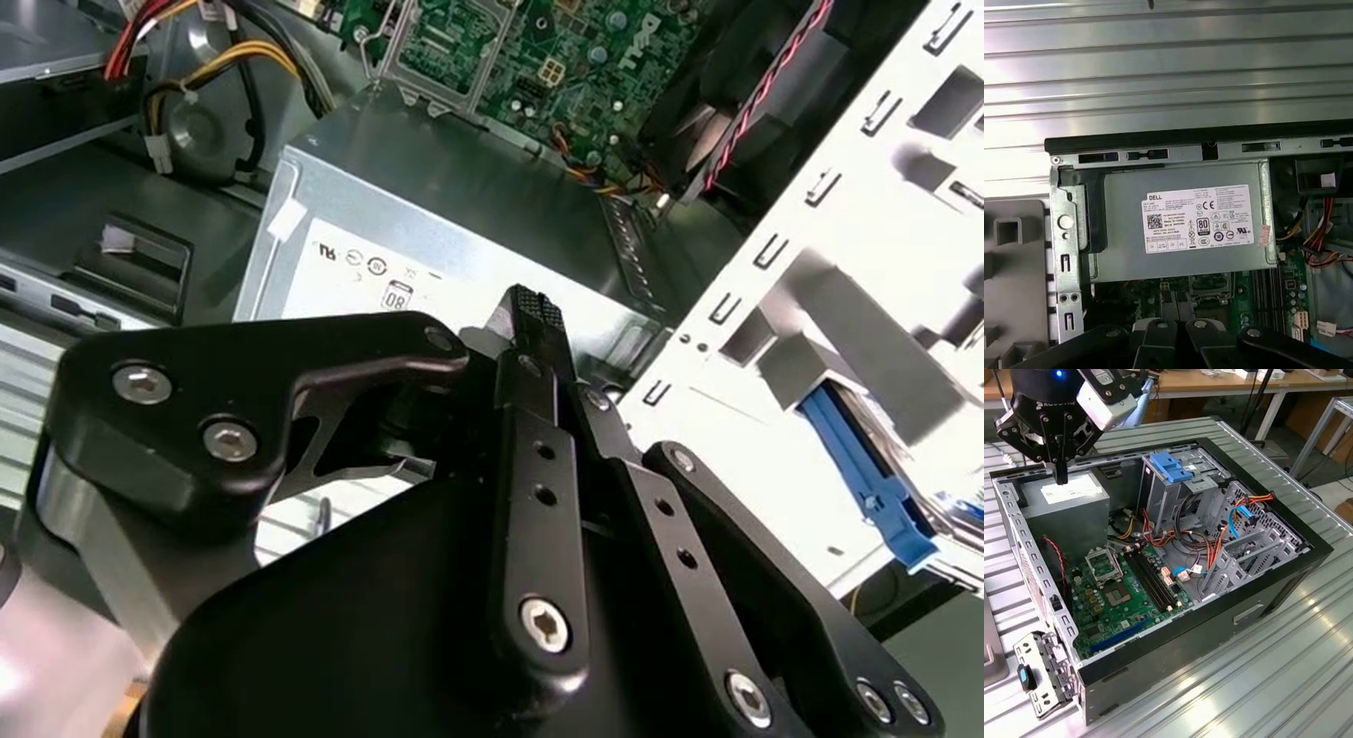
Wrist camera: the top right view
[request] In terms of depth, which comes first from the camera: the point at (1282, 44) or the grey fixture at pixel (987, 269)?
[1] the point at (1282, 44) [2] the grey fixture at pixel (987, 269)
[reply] 2
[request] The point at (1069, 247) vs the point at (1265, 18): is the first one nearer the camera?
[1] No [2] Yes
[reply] 2
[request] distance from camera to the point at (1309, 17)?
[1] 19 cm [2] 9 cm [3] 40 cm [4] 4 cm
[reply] 3
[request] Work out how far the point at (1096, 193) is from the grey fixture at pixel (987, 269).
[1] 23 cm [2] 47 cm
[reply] 1
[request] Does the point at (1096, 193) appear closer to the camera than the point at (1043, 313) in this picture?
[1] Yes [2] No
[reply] 1
